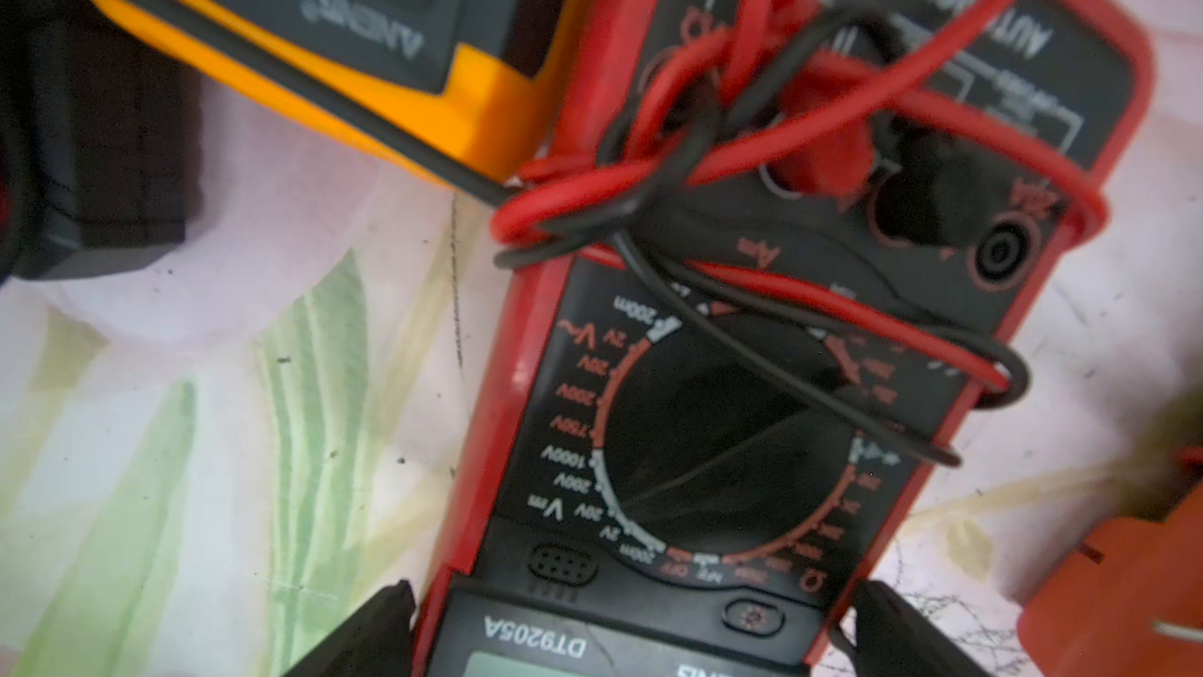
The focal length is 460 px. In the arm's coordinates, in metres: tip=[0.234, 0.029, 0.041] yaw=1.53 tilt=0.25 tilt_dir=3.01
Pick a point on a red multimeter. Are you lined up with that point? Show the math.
Red multimeter: at (724, 441)
Spot straight below the gripper: (632, 610)
Offset right in the image ≈ 0.014 m
Offset up in the image ≈ 0.040 m
Image right, in the arm's axes = (cos(yaw), sin(yaw)) = (cos(1.53), sin(1.53)) = (0.041, 0.999)
Image up, in the arm's axes = (-sin(yaw), cos(yaw)) = (-0.999, 0.041)
Move = offset right × image right + offset up × image up = 0.014 × (0.041, 0.999) + 0.040 × (-0.999, 0.041) = (-0.039, 0.016) m
New position = tip + move = (0.234, 0.029) + (-0.039, 0.016) = (0.195, 0.045) m
Distance to move = √((-0.039)² + 0.016²) = 0.042 m
Lined up (within 0.02 m)? 0.042 ≥ 0.02, so no
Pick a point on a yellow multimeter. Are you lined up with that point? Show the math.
Yellow multimeter: at (383, 60)
Spot straight below the gripper: (632, 610)
Offset right in the image ≈ -0.035 m
Offset up in the image ≈ 0.094 m
Image right, in the arm's axes = (cos(yaw), sin(yaw)) = (cos(1.53), sin(1.53)) = (0.041, 0.999)
Image up, in the arm's axes = (-sin(yaw), cos(yaw)) = (-0.999, 0.041)
Move = offset right × image right + offset up × image up = -0.035 × (0.041, 0.999) + 0.094 × (-0.999, 0.041) = (-0.095, -0.031) m
New position = tip + move = (0.234, 0.029) + (-0.095, -0.031) = (0.139, -0.002) m
Distance to move = √((-0.095)² + (-0.031)²) = 0.100 m
Lined up (within 0.02 m)? 0.100 ≥ 0.02, so no
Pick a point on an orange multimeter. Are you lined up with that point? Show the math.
Orange multimeter: at (1154, 626)
Spot straight below the gripper: (632, 610)
Offset right in the image ≈ 0.115 m
Offset up in the image ≈ -0.007 m
Image right, in the arm's axes = (cos(yaw), sin(yaw)) = (cos(1.53), sin(1.53)) = (0.041, 0.999)
Image up, in the arm's axes = (-sin(yaw), cos(yaw)) = (-0.999, 0.041)
Move = offset right × image right + offset up × image up = 0.115 × (0.041, 0.999) + (-0.007) × (-0.999, 0.041) = (0.012, 0.115) m
New position = tip + move = (0.234, 0.029) + (0.012, 0.115) = (0.246, 0.144) m
Distance to move = √(0.012² + 0.115²) = 0.116 m
Lined up (within 0.02 m)? 0.116 ≥ 0.02, so no
